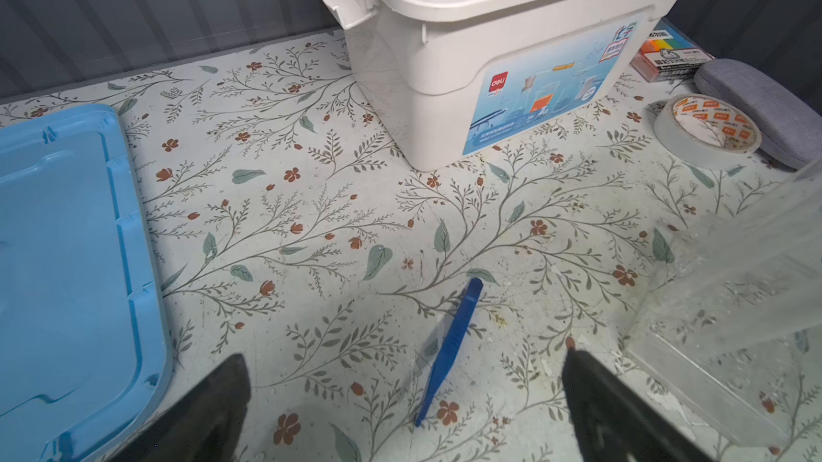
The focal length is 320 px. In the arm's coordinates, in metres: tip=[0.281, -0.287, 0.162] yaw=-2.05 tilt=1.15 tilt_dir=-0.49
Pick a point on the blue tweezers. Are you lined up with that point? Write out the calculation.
Blue tweezers: at (446, 356)
Going straight down, the gripper lands at: (398, 426)
Error right in the picture: about 0.033 m
Error up in the picture: about 0.035 m
Picture right, in the arm's axes = (cos(yaw), sin(yaw)) = (cos(-2.05), sin(-2.05)) = (-0.461, -0.887)
Picture up, in the arm's axes = (-sin(yaw), cos(yaw)) = (0.887, -0.461)
Move = error right * picture right + error up * picture up = 0.033 * (-0.461, -0.887) + 0.035 * (0.887, -0.461) = (0.016, -0.045) m
Target = tip + move = (0.281, -0.287) + (0.016, -0.045) = (0.297, -0.332) m
Distance to move = sqrt(0.016^2 + (-0.045)^2) = 0.048 m
Lined up (within 0.02 m)? 0.048 >= 0.02, so no
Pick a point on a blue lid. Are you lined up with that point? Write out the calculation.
Blue lid: at (60, 360)
Going straight down, the gripper lands at: (398, 426)
Error right in the picture: about -0.233 m
Error up in the picture: about 0.036 m
Picture right, in the arm's axes = (cos(yaw), sin(yaw)) = (cos(-2.05), sin(-2.05)) = (-0.461, -0.887)
Picture up, in the arm's axes = (-sin(yaw), cos(yaw)) = (0.887, -0.461)
Move = error right * picture right + error up * picture up = -0.233 * (-0.461, -0.887) + 0.036 * (0.887, -0.461) = (0.139, 0.190) m
Target = tip + move = (0.281, -0.287) + (0.139, 0.190) = (0.420, -0.097) m
Distance to move = sqrt(0.139^2 + 0.190^2) = 0.235 m
Lined up (within 0.02 m)? 0.235 >= 0.02, so no
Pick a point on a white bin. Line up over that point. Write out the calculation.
White bin: at (497, 3)
Going straight down, the gripper lands at: (398, 426)
Error right in the picture: about 0.054 m
Error up in the picture: about 0.173 m
Picture right, in the arm's axes = (cos(yaw), sin(yaw)) = (cos(-2.05), sin(-2.05)) = (-0.461, -0.887)
Picture up, in the arm's axes = (-sin(yaw), cos(yaw)) = (0.887, -0.461)
Move = error right * picture right + error up * picture up = 0.054 * (-0.461, -0.887) + 0.173 * (0.887, -0.461) = (0.129, -0.128) m
Target = tip + move = (0.281, -0.287) + (0.129, -0.128) = (0.410, -0.415) m
Distance to move = sqrt(0.129^2 + (-0.128)^2) = 0.182 m
Lined up already (within 0.02 m)? 0.182 >= 0.02, so no
